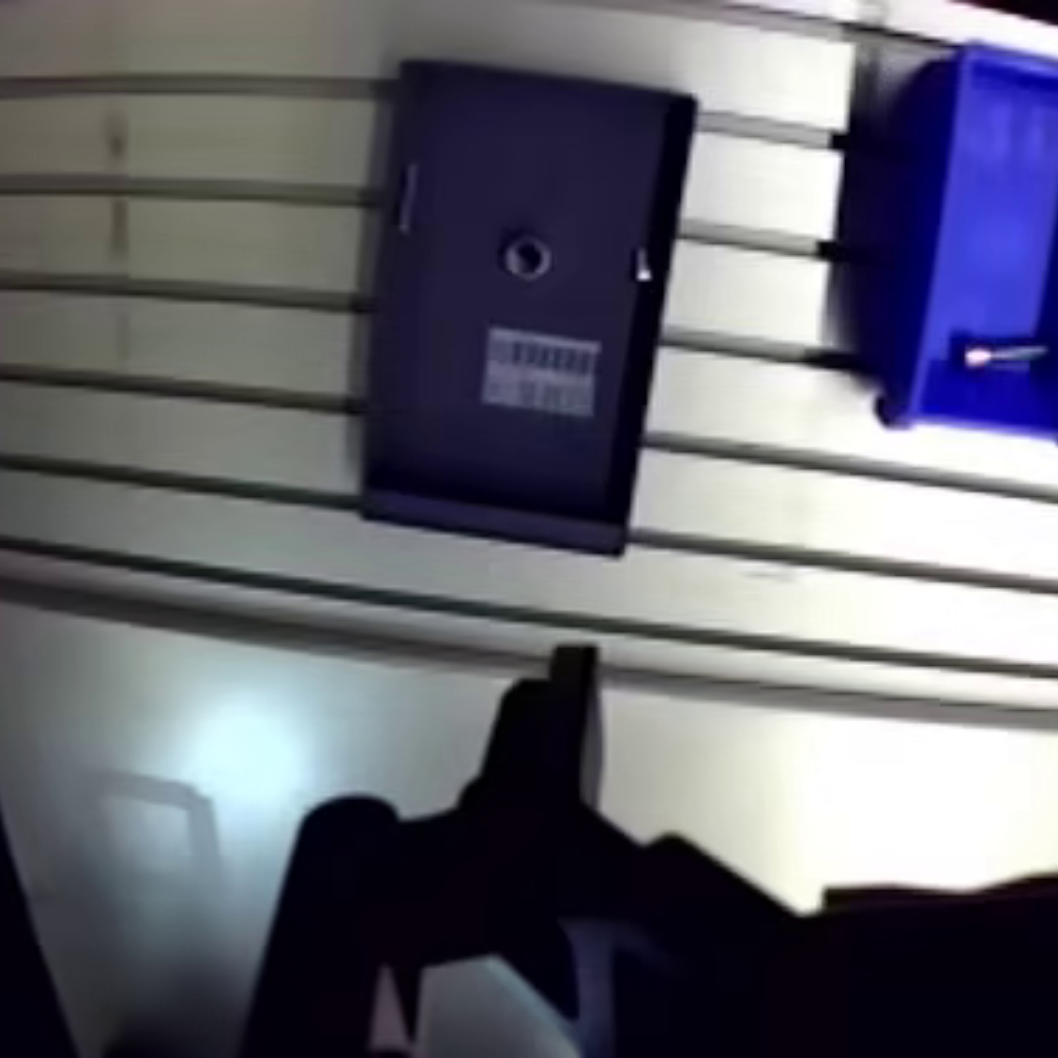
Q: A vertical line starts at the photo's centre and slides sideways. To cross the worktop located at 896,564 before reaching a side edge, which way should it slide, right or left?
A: Right.
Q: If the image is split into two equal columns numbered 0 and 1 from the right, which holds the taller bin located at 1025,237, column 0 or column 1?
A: Column 0.
